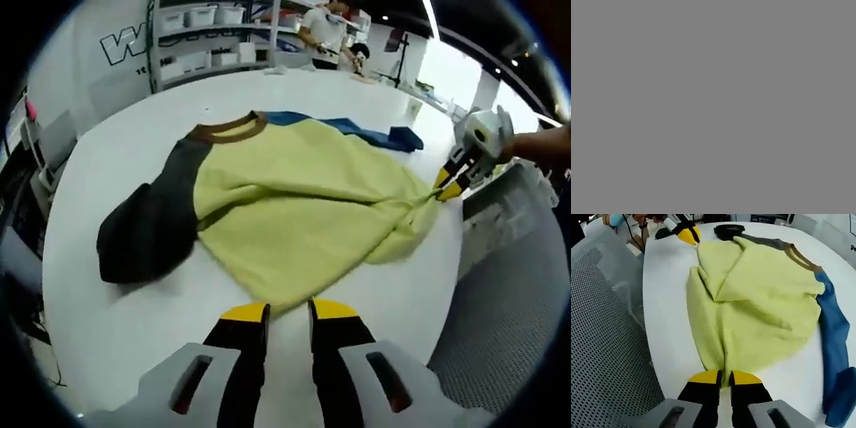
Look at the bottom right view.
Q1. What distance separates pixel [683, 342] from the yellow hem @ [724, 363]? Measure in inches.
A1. 2.2 inches

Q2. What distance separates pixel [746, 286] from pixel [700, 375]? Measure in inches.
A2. 5.5 inches

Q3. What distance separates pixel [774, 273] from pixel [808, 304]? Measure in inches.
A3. 3.7 inches

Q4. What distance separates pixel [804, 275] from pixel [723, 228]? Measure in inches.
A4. 11.1 inches

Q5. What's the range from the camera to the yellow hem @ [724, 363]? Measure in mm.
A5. 120 millimetres

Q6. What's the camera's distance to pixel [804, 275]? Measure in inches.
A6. 8.6 inches

